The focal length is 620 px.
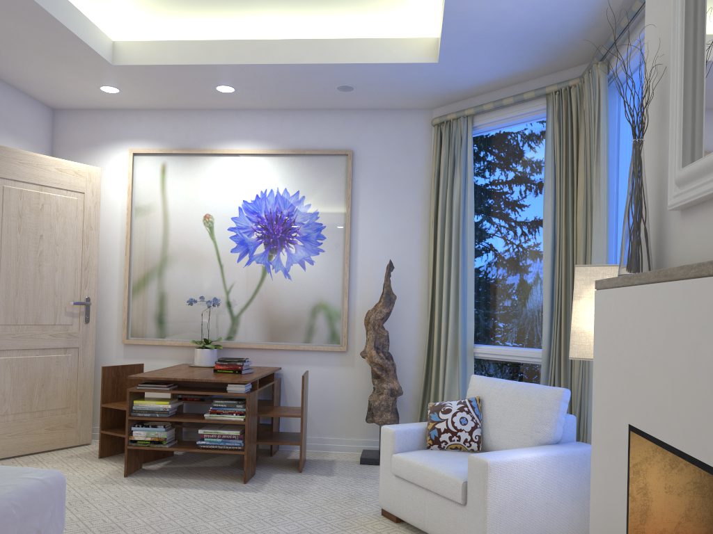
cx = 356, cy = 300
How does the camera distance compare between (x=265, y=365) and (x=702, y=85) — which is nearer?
(x=702, y=85)

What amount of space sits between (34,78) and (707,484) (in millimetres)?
4369

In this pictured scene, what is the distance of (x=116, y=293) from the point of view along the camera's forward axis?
15.2 feet

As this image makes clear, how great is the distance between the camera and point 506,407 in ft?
9.68

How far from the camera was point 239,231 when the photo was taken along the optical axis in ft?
14.9

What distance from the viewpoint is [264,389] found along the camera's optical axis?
14.8 feet

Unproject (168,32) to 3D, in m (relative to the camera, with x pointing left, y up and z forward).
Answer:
(1.17, 1.68, 3.86)

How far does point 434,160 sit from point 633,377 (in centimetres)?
316

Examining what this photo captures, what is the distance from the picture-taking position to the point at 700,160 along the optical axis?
49.4 inches

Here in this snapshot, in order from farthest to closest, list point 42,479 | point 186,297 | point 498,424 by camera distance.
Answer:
1. point 186,297
2. point 498,424
3. point 42,479

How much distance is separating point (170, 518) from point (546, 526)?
174 centimetres

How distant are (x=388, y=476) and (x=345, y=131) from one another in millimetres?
2581

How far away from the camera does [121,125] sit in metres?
4.66

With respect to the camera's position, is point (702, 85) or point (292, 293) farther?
point (292, 293)

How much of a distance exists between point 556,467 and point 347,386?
2066 mm

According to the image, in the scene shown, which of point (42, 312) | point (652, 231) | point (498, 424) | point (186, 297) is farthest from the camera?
point (186, 297)

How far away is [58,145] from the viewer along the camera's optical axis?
470cm

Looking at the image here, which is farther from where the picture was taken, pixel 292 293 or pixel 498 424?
pixel 292 293

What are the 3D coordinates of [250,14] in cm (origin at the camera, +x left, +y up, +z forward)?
(64, 172, 371)

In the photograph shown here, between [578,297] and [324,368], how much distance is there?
8.71 ft

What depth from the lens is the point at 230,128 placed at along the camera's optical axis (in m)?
4.58

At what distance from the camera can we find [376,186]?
4.48 m

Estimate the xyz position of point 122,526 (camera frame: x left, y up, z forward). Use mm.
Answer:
(1079, -1048, 2848)
